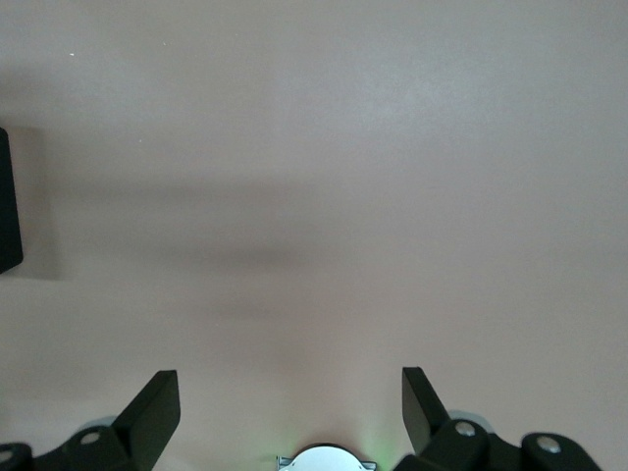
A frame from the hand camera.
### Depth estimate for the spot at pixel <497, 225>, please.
0.584 m

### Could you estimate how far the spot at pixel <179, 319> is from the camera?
0.656 m

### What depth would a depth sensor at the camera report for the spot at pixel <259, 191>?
0.590 m

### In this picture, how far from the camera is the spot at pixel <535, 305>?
0.615 m

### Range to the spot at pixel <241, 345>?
0.663 m

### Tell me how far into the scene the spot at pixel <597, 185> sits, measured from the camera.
0.560 m

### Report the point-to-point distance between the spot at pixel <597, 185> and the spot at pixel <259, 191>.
0.507 m

